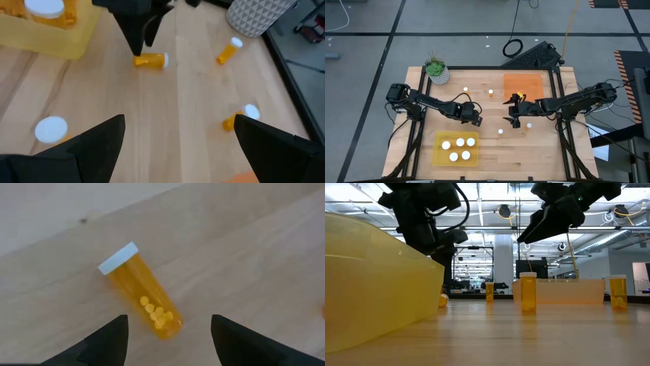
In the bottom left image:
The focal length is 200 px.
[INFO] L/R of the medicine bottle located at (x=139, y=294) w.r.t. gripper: Left
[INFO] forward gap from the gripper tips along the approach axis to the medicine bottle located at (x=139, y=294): 26 mm
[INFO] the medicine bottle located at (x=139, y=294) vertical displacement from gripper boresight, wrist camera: 7 mm up
